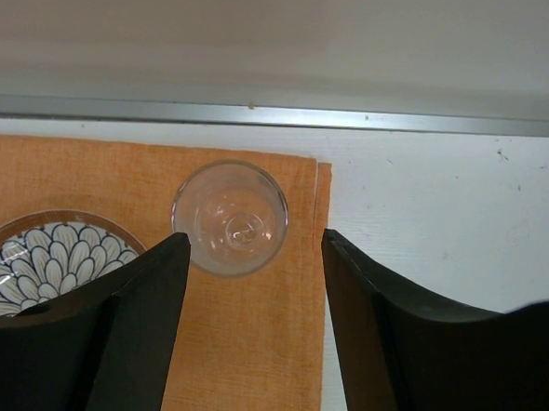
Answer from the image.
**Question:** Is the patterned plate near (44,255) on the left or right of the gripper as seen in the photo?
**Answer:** Left.

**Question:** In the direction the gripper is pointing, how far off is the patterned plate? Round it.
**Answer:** 10 cm.

